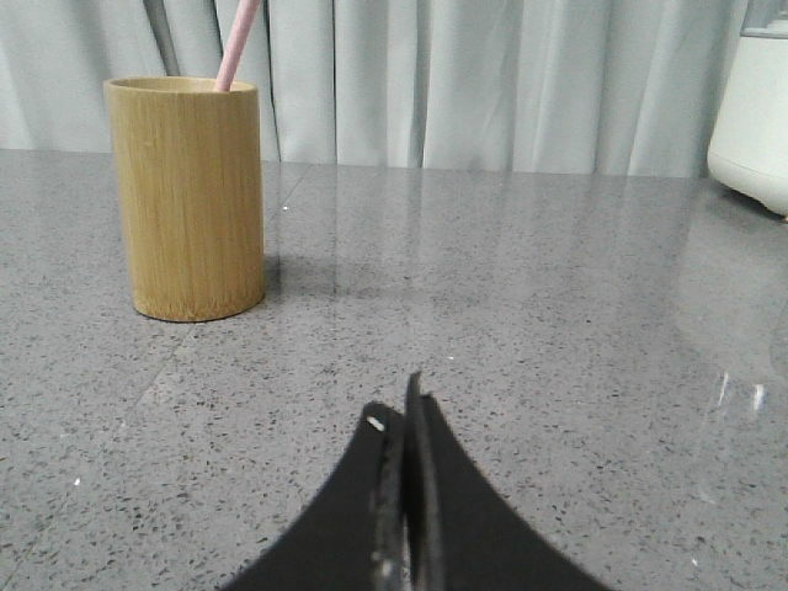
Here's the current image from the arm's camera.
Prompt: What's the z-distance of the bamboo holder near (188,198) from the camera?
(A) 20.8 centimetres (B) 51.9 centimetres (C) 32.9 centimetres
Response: C

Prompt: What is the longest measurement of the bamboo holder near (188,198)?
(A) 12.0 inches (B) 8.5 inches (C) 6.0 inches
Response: C

